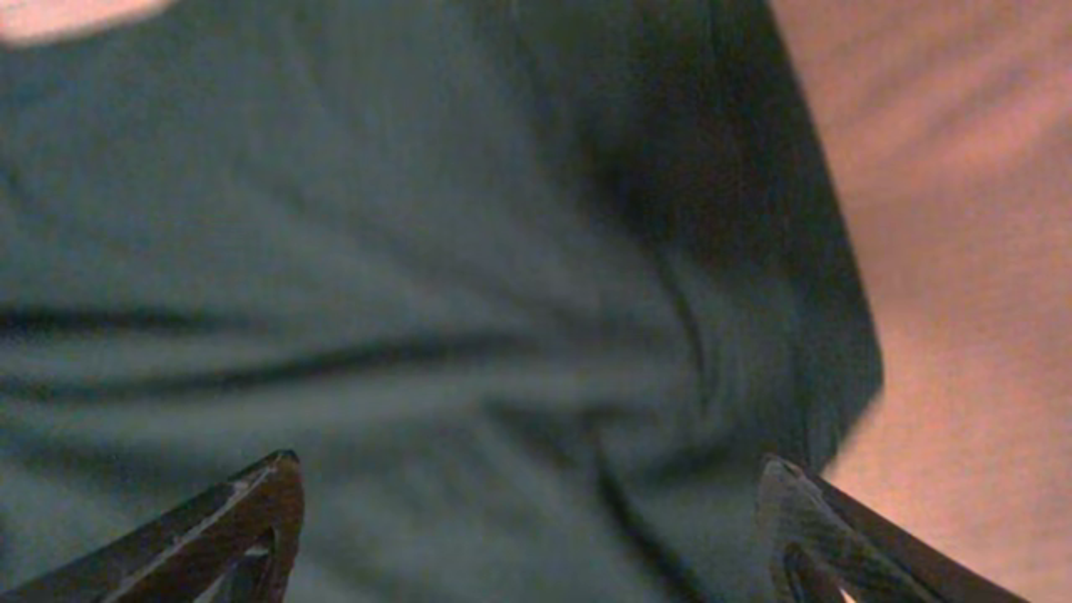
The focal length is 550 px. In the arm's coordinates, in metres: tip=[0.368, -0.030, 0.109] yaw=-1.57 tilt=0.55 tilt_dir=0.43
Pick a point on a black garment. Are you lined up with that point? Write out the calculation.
Black garment: pixel (389, 257)
Going straight down, the gripper lands at: (607, 409)
Offset right in the image ≈ -0.094 m
Offset up in the image ≈ 0.062 m
Image right, in the arm's axes = (cos(yaw), sin(yaw)) = (cos(-1.57), sin(-1.57)) = (0.001, -1.000)
Image up, in the arm's axes = (-sin(yaw), cos(yaw)) = (1.000, 0.001)
Move = offset right * image right + offset up * image up = -0.094 * (0.001, -1.000) + 0.062 * (1.000, 0.001) = (0.062, 0.094) m
Goal = tip + move = (0.368, -0.030) + (0.062, 0.094) = (0.430, 0.064) m
Distance to move = sqrt(0.062^2 + 0.094^2) = 0.113 m
Lined up (within 0.02 m)? 0.113 >= 0.02, so no
